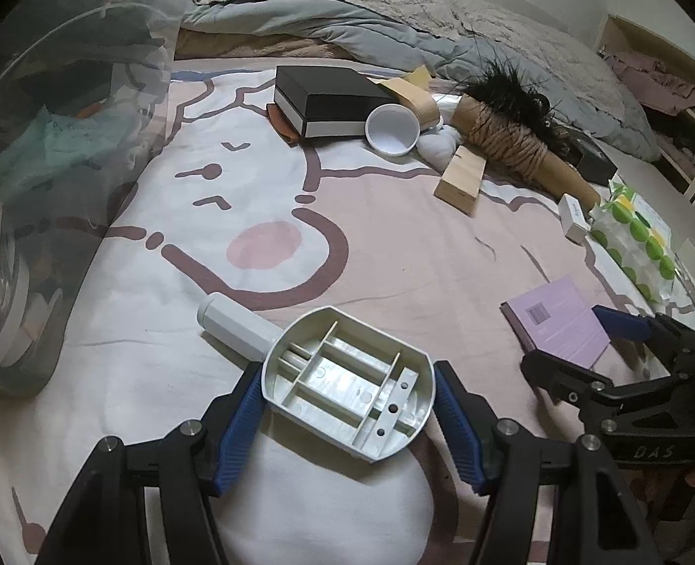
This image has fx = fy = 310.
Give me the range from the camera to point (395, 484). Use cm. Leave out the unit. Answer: 10.1
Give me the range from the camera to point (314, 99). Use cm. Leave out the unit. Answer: 22.8
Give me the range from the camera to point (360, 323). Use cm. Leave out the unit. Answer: 11.8
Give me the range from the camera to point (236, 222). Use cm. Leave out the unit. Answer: 18.8
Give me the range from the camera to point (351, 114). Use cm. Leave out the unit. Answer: 25.0
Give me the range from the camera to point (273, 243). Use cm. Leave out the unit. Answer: 18.0
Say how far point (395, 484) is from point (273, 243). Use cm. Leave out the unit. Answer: 14.5
